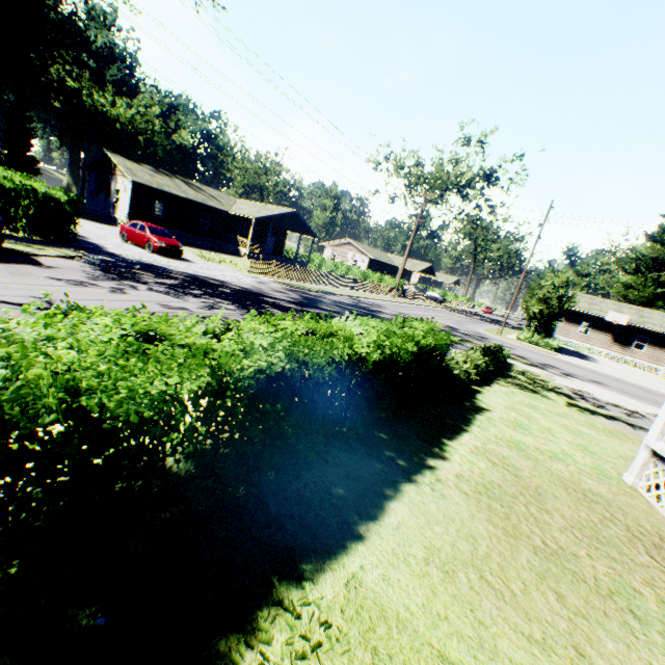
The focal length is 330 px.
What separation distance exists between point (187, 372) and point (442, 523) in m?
3.55

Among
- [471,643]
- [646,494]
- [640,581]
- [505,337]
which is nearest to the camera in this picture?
[471,643]

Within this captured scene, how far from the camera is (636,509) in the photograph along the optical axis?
19.0ft

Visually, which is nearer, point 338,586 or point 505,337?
point 338,586

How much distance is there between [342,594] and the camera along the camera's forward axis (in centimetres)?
289

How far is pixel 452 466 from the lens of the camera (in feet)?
18.1

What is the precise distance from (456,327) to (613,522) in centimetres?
2277

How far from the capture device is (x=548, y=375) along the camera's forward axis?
16.2 m

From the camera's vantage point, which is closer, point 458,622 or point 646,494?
point 458,622

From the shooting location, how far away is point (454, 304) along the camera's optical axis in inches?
2569

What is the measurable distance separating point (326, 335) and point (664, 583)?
5286 mm

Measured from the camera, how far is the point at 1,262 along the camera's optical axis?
9.88 m

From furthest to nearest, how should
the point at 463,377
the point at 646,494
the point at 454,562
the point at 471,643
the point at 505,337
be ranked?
the point at 505,337 > the point at 463,377 > the point at 646,494 > the point at 454,562 > the point at 471,643

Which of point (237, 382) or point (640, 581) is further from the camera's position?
point (640, 581)

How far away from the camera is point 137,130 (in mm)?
50719

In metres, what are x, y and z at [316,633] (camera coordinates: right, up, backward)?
(-0.12, -2.30, -2.54)

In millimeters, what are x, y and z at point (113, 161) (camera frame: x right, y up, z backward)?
(-20937, 16362, -31828)

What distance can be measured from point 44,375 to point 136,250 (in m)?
21.4

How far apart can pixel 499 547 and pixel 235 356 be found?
385 centimetres

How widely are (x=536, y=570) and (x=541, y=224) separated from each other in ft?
102

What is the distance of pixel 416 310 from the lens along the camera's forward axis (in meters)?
33.0

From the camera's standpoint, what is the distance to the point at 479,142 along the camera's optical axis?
35781 millimetres

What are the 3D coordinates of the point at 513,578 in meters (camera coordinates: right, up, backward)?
(1.95, -2.65, -3.58)
